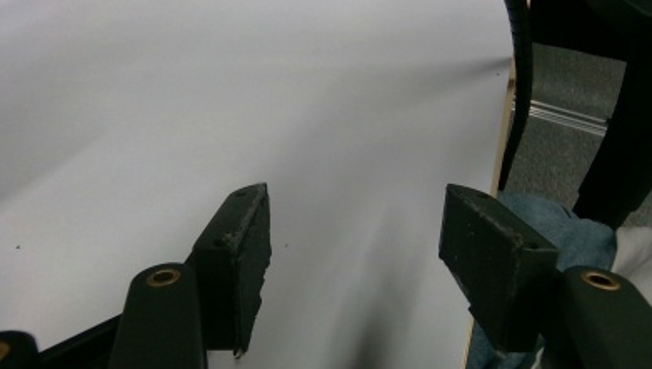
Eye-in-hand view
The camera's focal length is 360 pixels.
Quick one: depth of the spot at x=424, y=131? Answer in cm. Roughly 20.3 centimeters
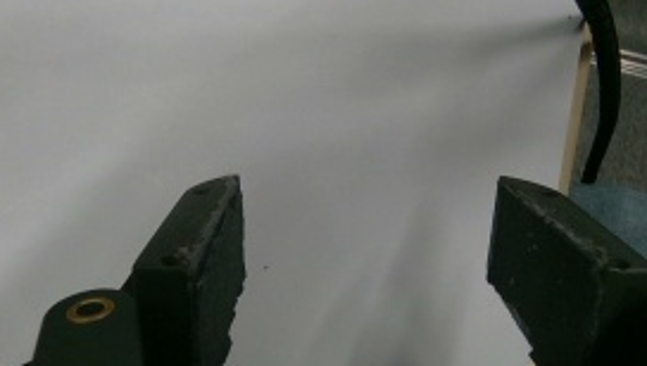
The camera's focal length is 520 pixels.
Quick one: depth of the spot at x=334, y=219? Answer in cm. Roughly 16.6 centimeters
